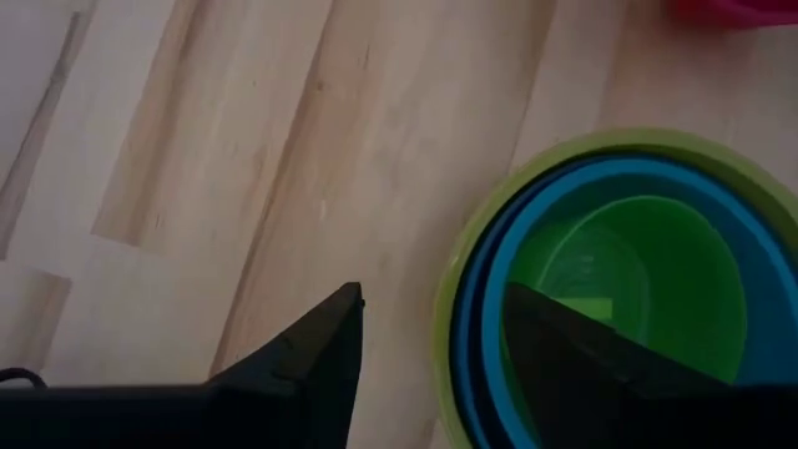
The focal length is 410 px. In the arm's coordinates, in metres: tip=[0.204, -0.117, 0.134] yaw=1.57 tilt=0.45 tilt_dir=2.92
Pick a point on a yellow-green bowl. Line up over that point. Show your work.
Yellow-green bowl: pixel (451, 299)
Going straight down, the gripper lands at: (395, 281)
Error right in the picture: about 0.019 m
Error up in the picture: about -0.006 m
Picture right, in the arm's axes = (cos(yaw), sin(yaw)) = (cos(1.57), sin(1.57)) = (0.001, 1.000)
Picture up, in the arm's axes = (-sin(yaw), cos(yaw)) = (-1.000, 0.001)
Move = error right * picture right + error up * picture up = 0.019 * (0.001, 1.000) + (-0.006) * (-1.000, 0.001) = (0.006, 0.019) m
Target = tip + move = (0.204, -0.117) + (0.006, 0.019) = (0.210, -0.098) m
Distance to move = sqrt(0.006^2 + 0.019^2) = 0.01992 m
Already lined up (within 0.02 m)? 0.01992 < 0.02, so yes
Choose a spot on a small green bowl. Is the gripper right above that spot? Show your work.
Small green bowl: pixel (642, 270)
Going straight down, the gripper lands at: (395, 281)
Error right in the picture: about 0.133 m
Error up in the picture: about 0.007 m
Picture right, in the arm's axes = (cos(yaw), sin(yaw)) = (cos(1.57), sin(1.57)) = (0.001, 1.000)
Picture up, in the arm's axes = (-sin(yaw), cos(yaw)) = (-1.000, 0.001)
Move = error right * picture right + error up * picture up = 0.133 * (0.001, 1.000) + 0.007 * (-1.000, 0.001) = (-0.007, 0.133) m
Target = tip + move = (0.204, -0.117) + (-0.007, 0.133) = (0.197, 0.016) m
Distance to move = sqrt((-0.007)^2 + 0.133^2) = 0.133 m
Lined up (within 0.02 m)? 0.133 >= 0.02, so no
